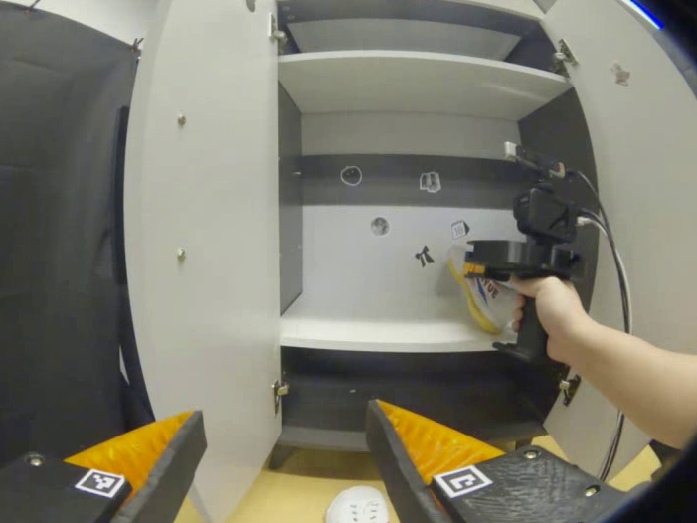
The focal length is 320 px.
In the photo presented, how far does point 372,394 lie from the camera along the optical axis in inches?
18.60

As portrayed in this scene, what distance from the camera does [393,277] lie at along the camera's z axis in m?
0.514

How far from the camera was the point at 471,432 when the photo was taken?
1.228ft

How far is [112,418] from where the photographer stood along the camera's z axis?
67.2 cm

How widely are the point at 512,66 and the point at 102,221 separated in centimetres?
100.5

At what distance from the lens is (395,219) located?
50.5cm

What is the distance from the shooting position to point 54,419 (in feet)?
1.723

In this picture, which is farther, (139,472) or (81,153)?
(81,153)

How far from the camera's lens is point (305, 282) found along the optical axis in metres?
0.521

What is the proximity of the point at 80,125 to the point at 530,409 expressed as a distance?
1.341 m

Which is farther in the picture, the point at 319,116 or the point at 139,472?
the point at 319,116

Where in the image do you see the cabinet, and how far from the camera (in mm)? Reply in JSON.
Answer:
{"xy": [413, 85], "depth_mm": 378}

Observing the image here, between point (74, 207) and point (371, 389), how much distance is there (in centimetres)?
92.0

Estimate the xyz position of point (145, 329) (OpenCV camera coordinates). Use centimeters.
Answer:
(-10.1, 4.1, 13.4)

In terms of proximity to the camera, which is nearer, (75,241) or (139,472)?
(139,472)

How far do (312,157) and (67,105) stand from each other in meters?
0.856

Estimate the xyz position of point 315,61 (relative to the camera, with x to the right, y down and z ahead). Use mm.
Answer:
(-25, -276, 315)

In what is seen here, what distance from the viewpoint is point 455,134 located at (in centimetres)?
48.5
